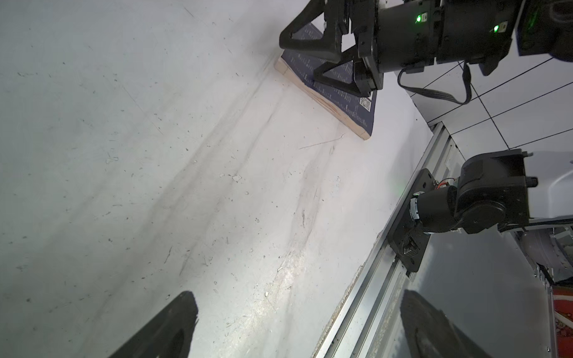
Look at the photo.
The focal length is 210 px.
[request] which is nearer, the spot at <255, 334> or the spot at <376, 292>
Answer in JSON.
[reply] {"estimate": "spot at <255, 334>"}
[request] From the camera, how far is the spot at <60, 63>? Use inches. Answer in JSON.
[reply] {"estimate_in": 7.1}
[request] Check the photo: how much farther is the spot at <485, 276> than the spot at <113, 279>? Use inches. Answer in JSON.
[reply] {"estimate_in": 10.5}
[request] Work out which of the spot at <453, 245> and the spot at <359, 197> is closer to the camera. Answer in JSON.
[reply] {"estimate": "spot at <359, 197>"}
